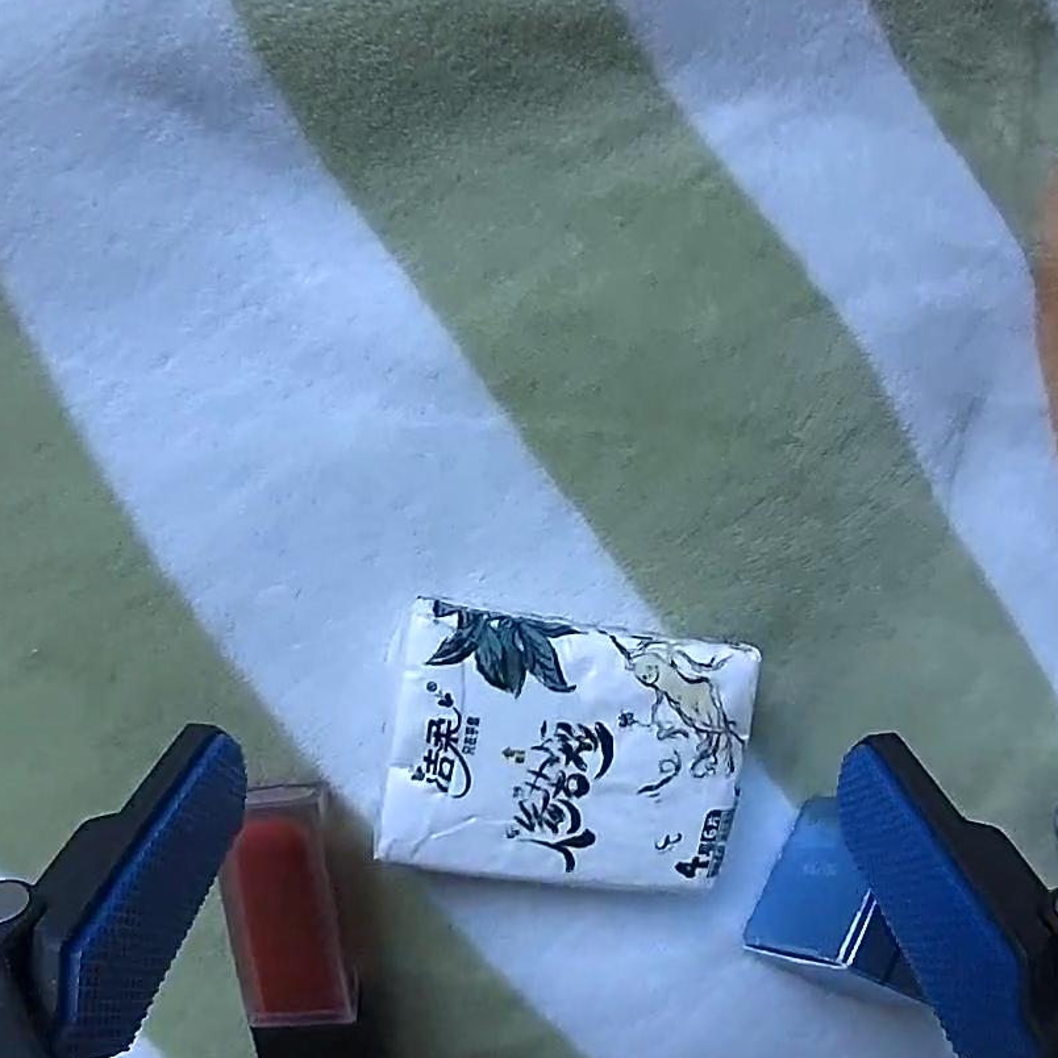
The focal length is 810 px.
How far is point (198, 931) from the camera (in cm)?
14.0
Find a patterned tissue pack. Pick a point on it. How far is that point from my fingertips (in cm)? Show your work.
Where the fingertips would meet: pixel (541, 747), depth ≈ 13.1 cm
Patterned tissue pack: pixel (553, 750), depth ≈ 13.7 cm
Forward = object depth − fingertip depth = 13.7 − 13.1 = 0.6 cm
Right of the fingertips ≈ 0.2 cm
Down from the fingertips ≈ 0.2 cm
Straight-line distance = √(forward² + right² + down²) = √(0.6² + 0.2² + 0.2²) = 0.7 cm
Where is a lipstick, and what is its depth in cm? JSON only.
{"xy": [312, 1029], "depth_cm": 12.4}
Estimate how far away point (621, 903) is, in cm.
15.3
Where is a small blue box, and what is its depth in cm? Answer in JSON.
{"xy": [816, 923], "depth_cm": 13.4}
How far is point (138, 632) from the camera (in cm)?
14.5
